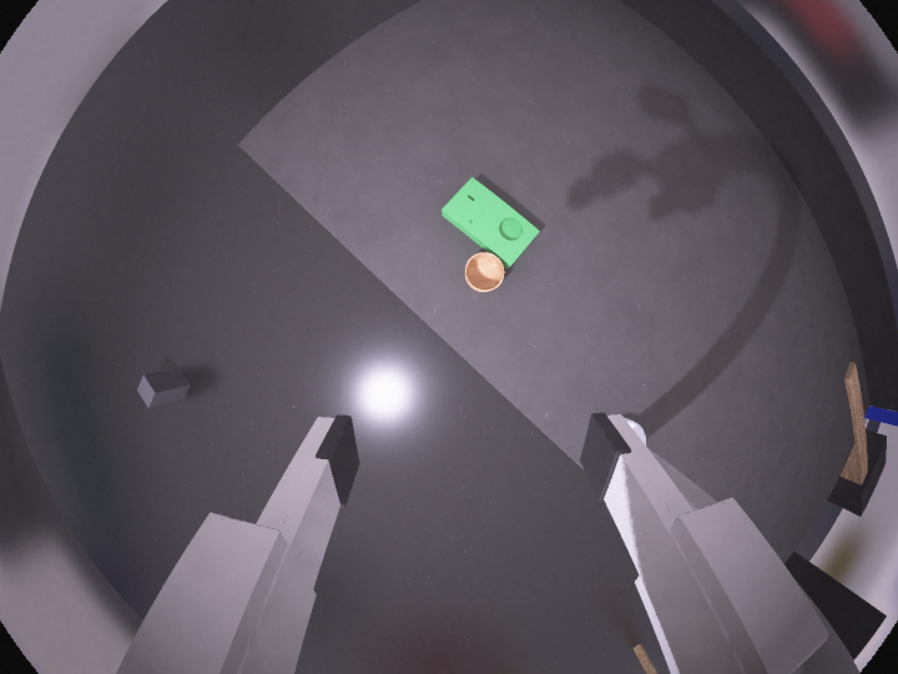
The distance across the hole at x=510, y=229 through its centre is 3.2 cm.
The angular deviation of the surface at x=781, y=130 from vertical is 0 degrees.
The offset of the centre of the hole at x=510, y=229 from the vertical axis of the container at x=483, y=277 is 7.0 cm.
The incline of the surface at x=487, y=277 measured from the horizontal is 0 degrees.
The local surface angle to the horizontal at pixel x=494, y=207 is 0 degrees.
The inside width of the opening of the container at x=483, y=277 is 4.8 cm.
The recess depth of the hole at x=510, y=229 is 0.9 cm.
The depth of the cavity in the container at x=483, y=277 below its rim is 2.8 cm.
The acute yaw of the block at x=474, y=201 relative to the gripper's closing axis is 40 degrees.
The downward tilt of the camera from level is 88 degrees.
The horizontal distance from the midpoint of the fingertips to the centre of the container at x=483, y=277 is 12.0 cm.
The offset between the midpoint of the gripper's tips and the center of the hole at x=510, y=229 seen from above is 18.9 cm.
